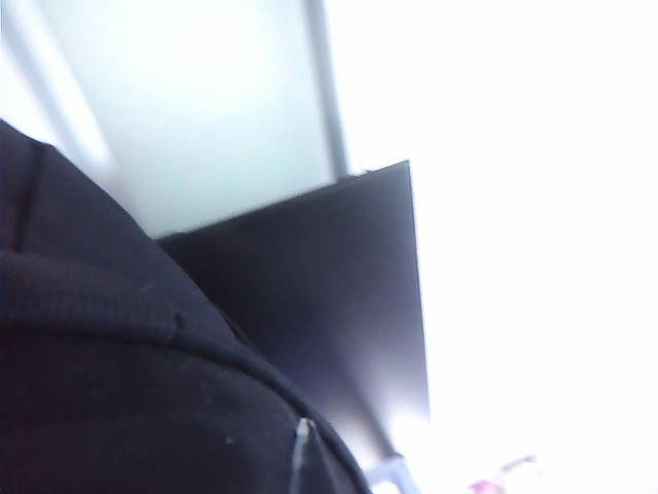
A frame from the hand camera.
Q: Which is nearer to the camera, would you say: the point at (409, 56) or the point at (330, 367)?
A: the point at (409, 56)
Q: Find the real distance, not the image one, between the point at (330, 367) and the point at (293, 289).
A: 152 millimetres
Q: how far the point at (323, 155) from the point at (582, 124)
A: 386 millimetres
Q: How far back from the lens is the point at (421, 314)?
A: 614 millimetres
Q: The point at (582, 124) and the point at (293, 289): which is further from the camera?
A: the point at (582, 124)
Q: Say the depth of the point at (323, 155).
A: 566 millimetres
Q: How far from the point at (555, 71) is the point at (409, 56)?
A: 216 millimetres
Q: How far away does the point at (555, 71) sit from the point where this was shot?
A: 606 millimetres
